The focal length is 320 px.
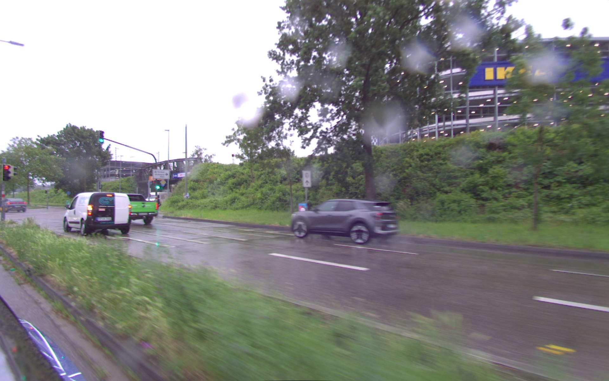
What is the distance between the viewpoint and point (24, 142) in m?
59.4

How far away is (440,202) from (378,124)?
583 centimetres

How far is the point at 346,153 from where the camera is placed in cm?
2145

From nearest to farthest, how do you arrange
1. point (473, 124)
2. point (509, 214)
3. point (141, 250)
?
point (509, 214)
point (141, 250)
point (473, 124)

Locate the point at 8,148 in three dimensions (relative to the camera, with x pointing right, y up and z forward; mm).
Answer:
(-52797, 7149, 57263)

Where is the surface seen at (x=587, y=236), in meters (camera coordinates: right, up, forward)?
(10.49, -1.65, 11.54)

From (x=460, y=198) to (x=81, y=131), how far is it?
7605 cm

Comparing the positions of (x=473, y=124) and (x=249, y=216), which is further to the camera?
(x=473, y=124)

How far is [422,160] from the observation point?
26020mm

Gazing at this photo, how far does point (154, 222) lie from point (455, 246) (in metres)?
15.4

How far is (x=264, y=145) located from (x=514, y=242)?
47.2 ft

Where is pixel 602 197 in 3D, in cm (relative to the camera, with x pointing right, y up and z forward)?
(1467, -35, 1535)

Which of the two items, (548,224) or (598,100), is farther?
(548,224)

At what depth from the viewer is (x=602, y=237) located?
1122 centimetres

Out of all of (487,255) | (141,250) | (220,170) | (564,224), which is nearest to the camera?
(487,255)

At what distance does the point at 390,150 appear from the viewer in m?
29.5

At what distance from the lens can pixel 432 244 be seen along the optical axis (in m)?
11.4

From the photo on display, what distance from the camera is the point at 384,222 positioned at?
10.5 m

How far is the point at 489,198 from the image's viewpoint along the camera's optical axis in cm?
1886

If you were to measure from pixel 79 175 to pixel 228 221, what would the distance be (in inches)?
2492

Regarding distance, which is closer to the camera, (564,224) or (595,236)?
(595,236)

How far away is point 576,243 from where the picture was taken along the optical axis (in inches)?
388

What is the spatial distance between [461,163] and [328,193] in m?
10.1
